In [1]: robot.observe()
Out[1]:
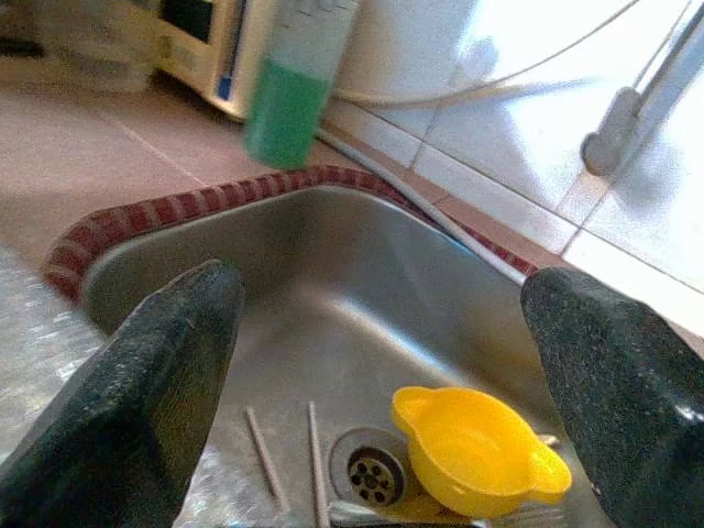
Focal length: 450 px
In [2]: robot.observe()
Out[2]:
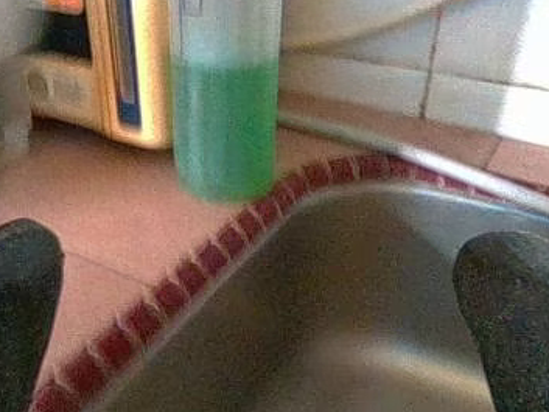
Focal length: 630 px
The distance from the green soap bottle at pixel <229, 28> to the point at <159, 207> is one hundred ten millimetres.
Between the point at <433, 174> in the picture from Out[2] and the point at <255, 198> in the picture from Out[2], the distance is one hundred twenty millimetres.
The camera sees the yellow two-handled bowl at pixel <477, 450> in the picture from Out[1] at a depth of three hundred forty-eight millimetres.
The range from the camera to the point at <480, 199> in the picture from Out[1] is four hundred eighty-five millimetres.
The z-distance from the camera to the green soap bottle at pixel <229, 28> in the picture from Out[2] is three hundred nine millimetres.
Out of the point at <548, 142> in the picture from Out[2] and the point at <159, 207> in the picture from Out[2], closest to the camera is the point at <159, 207> in the picture from Out[2].
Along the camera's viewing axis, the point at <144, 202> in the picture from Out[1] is two hundred seventy-four millimetres out.
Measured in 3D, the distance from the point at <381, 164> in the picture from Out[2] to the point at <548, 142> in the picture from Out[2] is one hundred twenty-one millimetres.
